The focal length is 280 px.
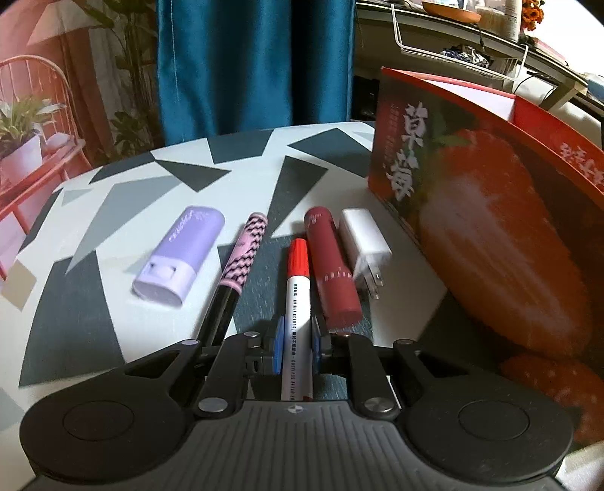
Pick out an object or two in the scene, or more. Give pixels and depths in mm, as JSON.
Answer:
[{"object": "white plug", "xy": [364, 246], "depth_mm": 166}, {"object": "dark red tube", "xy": [332, 272], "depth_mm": 165}, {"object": "marker", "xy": [298, 302], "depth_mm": 150}, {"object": "purple tube", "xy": [181, 257], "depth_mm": 175}, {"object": "pink zigzag pen", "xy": [242, 264], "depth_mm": 183}]

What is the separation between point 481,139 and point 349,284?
0.370ft

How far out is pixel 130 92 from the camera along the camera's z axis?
26.78 inches

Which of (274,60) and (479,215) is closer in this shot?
(479,215)

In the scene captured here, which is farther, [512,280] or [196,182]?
[196,182]

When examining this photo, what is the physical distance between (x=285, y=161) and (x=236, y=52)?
0.609ft

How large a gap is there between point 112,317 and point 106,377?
12.7cm

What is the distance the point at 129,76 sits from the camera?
64.9 centimetres

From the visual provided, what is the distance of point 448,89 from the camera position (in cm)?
20.8

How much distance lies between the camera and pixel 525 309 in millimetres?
112

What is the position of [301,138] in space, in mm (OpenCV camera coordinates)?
(6, -160, 367)

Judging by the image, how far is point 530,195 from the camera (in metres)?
0.098

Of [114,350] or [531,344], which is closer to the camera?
[531,344]

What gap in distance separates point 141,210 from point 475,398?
0.292m

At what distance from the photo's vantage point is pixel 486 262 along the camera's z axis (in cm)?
13.9

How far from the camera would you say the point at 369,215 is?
0.622 ft

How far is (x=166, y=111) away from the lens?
335 millimetres

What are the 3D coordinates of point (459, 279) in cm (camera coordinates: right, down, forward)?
(10.9, 1.7, 16.6)
